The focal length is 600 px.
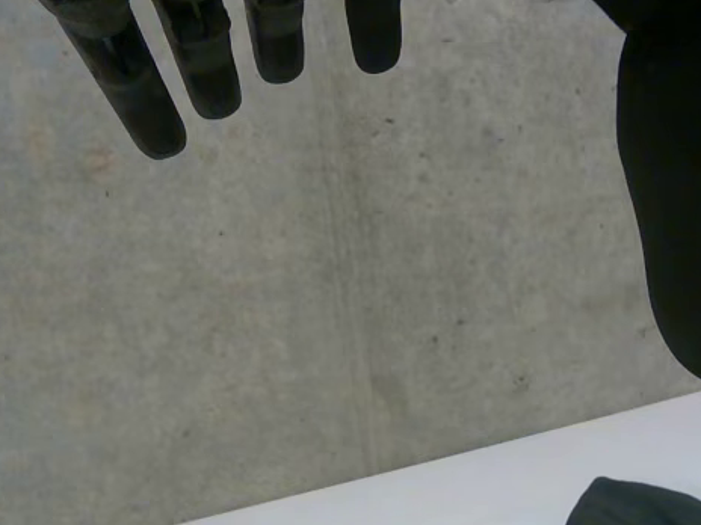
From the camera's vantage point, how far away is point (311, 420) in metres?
0.707

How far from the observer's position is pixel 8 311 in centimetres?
63.3

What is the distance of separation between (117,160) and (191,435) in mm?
313

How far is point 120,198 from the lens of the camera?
0.655 metres

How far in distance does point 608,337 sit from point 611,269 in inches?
3.73

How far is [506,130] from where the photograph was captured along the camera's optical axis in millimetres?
753

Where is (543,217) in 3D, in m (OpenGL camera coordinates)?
(0.254, 0.059, -0.768)

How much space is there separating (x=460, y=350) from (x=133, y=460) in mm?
404

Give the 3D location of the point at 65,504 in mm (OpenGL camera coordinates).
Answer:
(-308, -263, -650)

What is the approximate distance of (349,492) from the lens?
0.681 m

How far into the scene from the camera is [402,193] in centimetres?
72.4

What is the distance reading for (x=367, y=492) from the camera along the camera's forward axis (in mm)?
673

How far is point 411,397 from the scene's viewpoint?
73.4 cm

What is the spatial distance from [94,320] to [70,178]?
0.151 m

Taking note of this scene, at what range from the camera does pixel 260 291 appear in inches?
27.17

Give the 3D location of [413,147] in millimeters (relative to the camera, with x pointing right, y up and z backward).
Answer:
(77, 140, -726)

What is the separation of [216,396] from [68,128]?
326 mm

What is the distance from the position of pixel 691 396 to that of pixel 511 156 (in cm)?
44.3
